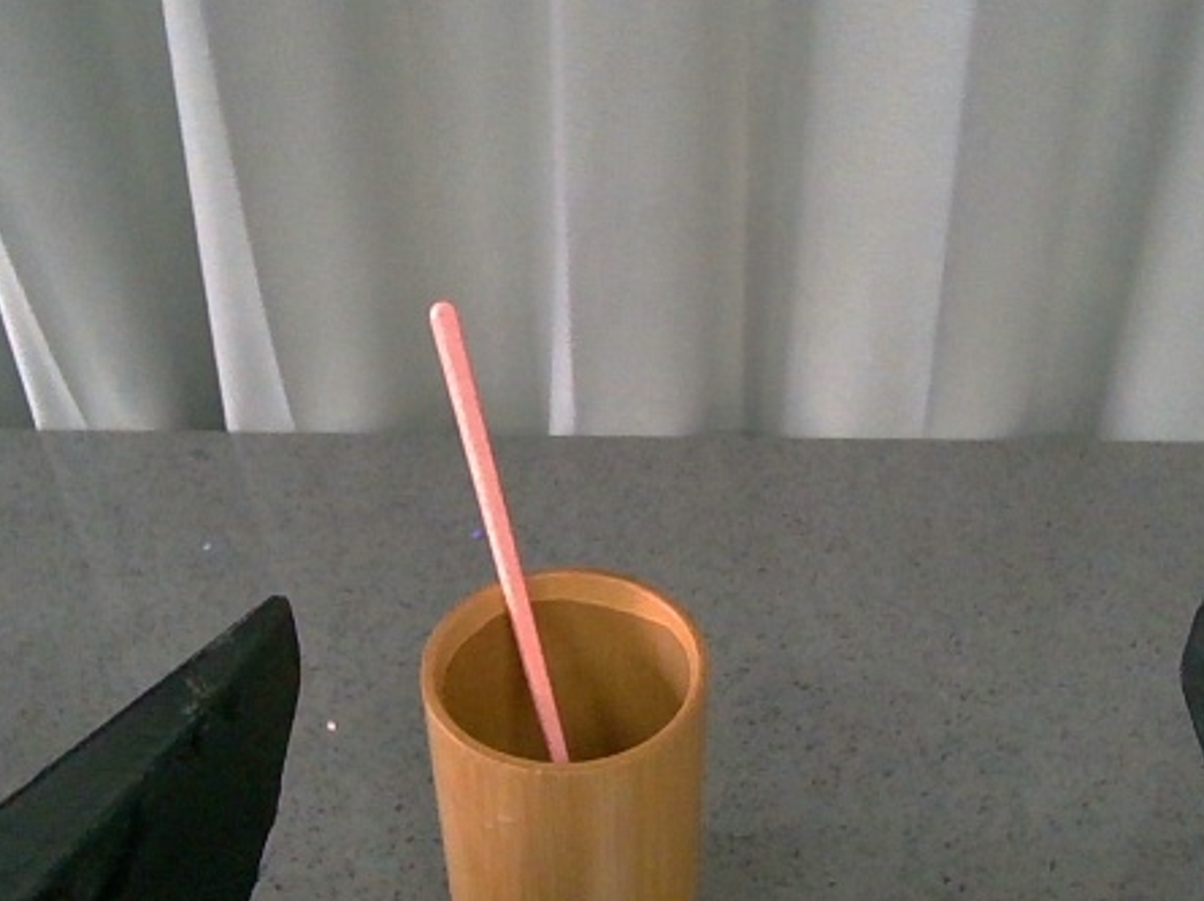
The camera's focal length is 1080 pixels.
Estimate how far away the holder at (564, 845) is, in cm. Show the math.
Physical size ≈ 7.4 cm
Edges: (439, 795), (699, 795)
Size in the image = 699 - 439 = 260 px
Distance from the camera = focal length · physical size / size in the image = 1080 · 7.4 / 260 = 30.7 cm
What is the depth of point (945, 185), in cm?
56.5
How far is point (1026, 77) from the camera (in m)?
0.543
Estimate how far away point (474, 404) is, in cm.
32.8
